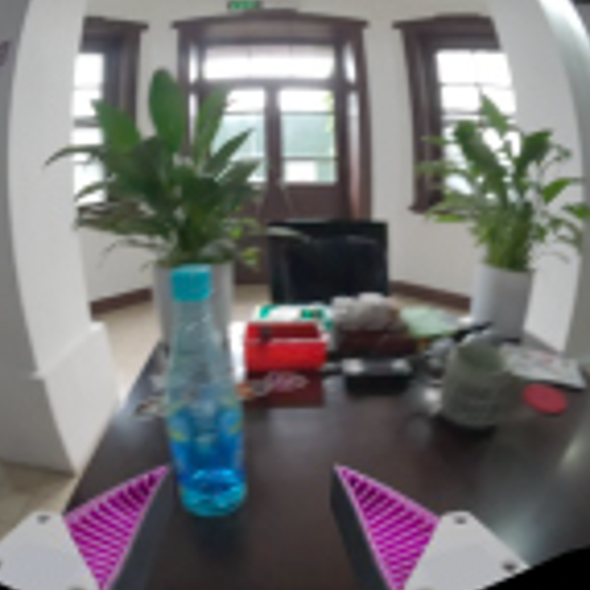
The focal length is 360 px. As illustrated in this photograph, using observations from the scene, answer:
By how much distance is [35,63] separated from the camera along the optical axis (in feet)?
2.65

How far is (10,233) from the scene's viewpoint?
0.89 metres

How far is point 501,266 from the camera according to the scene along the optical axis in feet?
2.33

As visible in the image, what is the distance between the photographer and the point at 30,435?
3.724 ft

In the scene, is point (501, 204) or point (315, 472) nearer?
point (315, 472)

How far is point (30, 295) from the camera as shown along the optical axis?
102.6 cm

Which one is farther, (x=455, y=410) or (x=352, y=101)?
(x=352, y=101)

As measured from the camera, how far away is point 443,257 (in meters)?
3.50

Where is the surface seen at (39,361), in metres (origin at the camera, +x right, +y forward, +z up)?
(-0.936, 1.069, -0.227)

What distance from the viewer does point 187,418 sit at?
26.4cm

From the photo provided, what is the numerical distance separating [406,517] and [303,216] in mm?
3868

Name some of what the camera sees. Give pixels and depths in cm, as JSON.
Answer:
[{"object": "dark bench", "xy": [282, 530], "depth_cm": 29.5}, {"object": "bottle", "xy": [204, 398], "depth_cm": 26.5}]

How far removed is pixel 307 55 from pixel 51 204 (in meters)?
3.38

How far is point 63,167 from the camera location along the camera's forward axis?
1155mm

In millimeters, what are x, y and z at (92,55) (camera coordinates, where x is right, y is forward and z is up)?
(-1881, 2550, 2485)

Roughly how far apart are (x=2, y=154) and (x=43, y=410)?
97.8 cm

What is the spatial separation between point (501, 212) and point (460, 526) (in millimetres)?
764

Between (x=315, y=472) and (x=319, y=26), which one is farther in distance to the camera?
(x=319, y=26)
